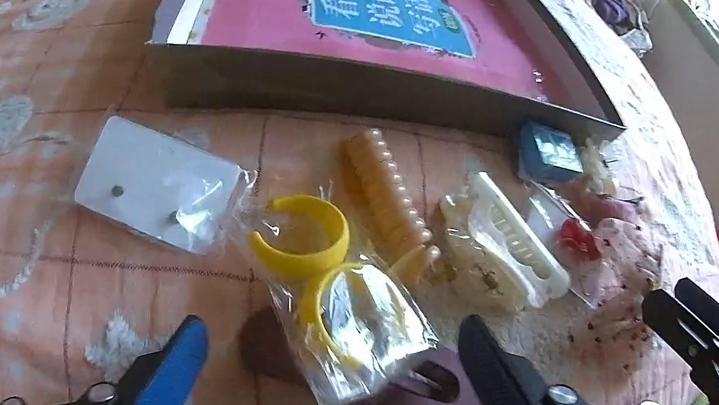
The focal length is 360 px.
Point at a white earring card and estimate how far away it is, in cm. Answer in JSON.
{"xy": [158, 184], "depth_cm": 12.9}
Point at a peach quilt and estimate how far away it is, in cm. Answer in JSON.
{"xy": [42, 219], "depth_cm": 11.9}
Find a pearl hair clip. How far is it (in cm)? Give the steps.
Location: (389, 202)
Endpoints: (351, 137), (421, 279)
Size in pixels = √((421 − 351)² + (279 − 137)²) = 158 px
True size ≈ 6.7 cm
Depth = focal length × true size / size in pixels = 360 × 6.7 / 158 = 15.3 cm
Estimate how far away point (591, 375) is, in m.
0.151
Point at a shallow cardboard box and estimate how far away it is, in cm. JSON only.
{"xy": [360, 86], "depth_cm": 15.4}
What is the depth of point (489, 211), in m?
0.145
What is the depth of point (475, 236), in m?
0.139
